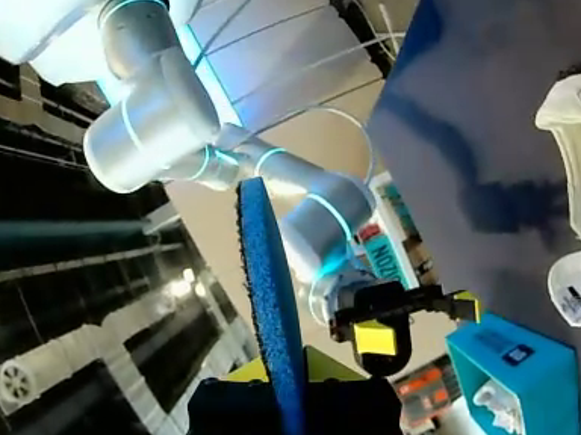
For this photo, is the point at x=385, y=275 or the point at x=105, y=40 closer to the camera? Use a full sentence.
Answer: Depth-wise, of the point at x=385, y=275 and the point at x=105, y=40, the nearer is the point at x=105, y=40.
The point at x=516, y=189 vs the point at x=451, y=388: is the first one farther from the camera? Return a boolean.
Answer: false
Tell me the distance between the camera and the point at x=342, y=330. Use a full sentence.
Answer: The image puts the point at x=342, y=330 at a depth of 11.9 in.
